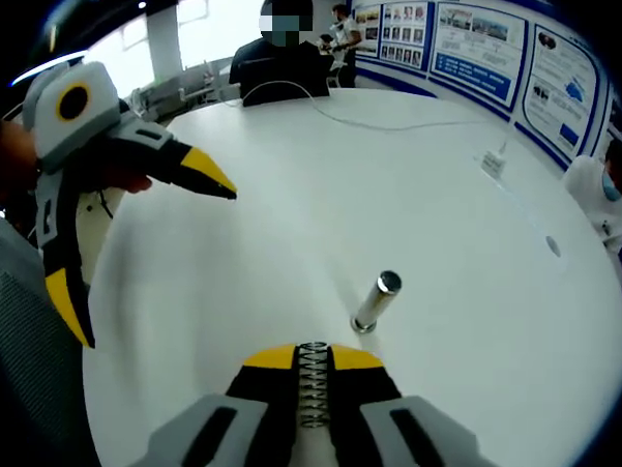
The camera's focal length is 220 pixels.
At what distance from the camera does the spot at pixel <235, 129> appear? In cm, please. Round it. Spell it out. thirty-five centimetres
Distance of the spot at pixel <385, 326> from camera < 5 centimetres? no
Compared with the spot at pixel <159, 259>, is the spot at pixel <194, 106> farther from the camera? yes
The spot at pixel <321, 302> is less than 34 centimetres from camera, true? yes
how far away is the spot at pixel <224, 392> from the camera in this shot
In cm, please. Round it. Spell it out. ten centimetres
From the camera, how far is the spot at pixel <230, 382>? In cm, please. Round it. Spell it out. eleven centimetres
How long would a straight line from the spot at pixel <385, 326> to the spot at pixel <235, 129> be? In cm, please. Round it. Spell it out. thirty-eight centimetres
